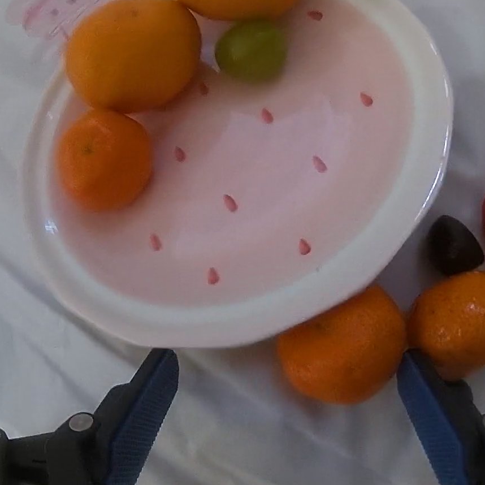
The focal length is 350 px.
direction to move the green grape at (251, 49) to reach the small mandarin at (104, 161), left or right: left
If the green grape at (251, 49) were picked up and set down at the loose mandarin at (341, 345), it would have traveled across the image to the right.
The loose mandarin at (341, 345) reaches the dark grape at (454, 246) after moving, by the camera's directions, 5cm to the right, 3cm up and 1cm forward.
